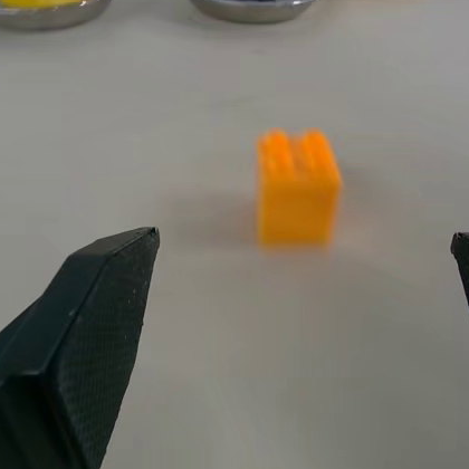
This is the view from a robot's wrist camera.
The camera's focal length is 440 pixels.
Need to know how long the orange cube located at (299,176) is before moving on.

About 48 millimetres.

